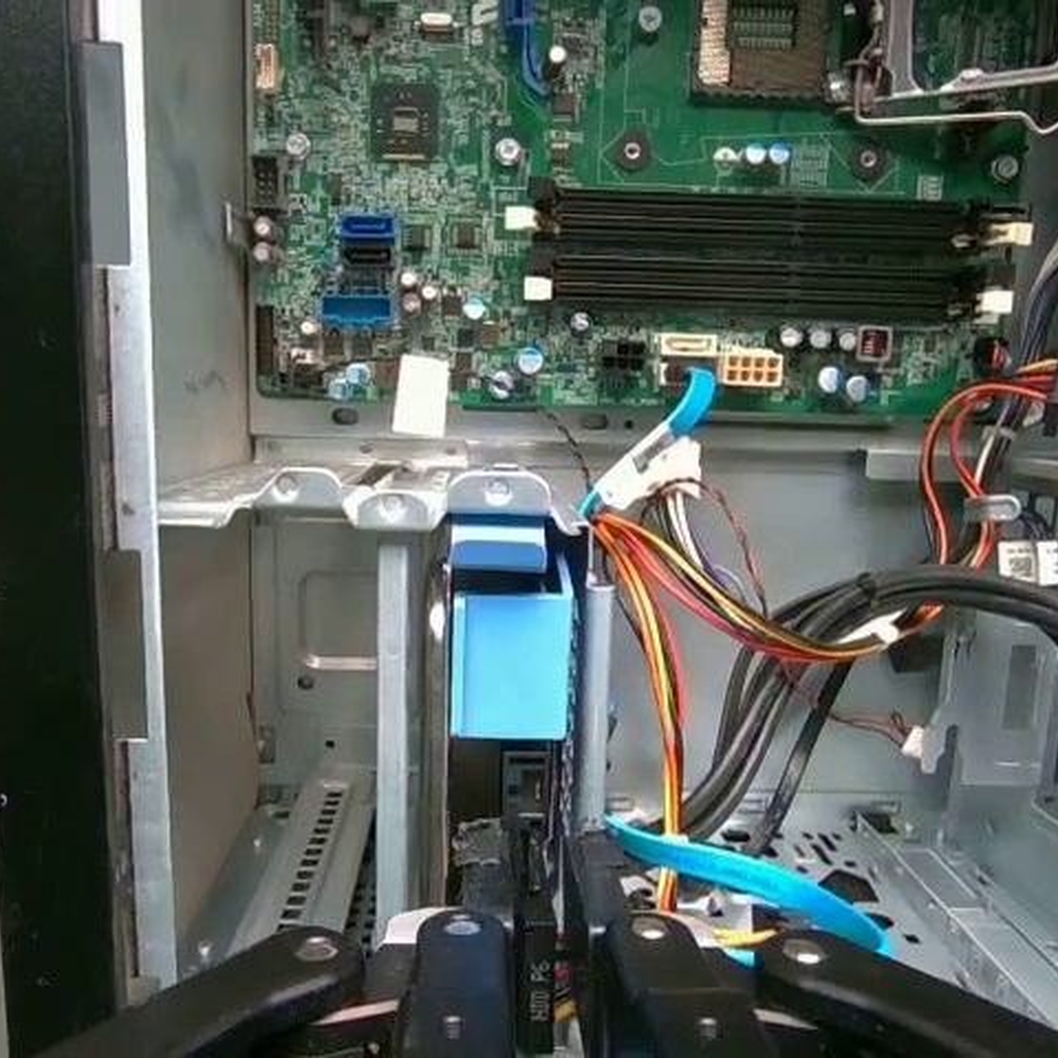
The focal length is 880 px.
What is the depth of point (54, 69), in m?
0.124
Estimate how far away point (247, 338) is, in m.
0.285
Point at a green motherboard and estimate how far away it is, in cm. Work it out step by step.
Position in the image: (574, 199)
Endpoints: (252, 208), (1001, 208)
Size in pixels = 1001 - 252 = 749 px
Real size: about 23.3 cm
Depth = focal length * real size / size in pixels = 880 * 23.3 / 749 = 27.4 cm
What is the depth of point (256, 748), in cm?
31.0
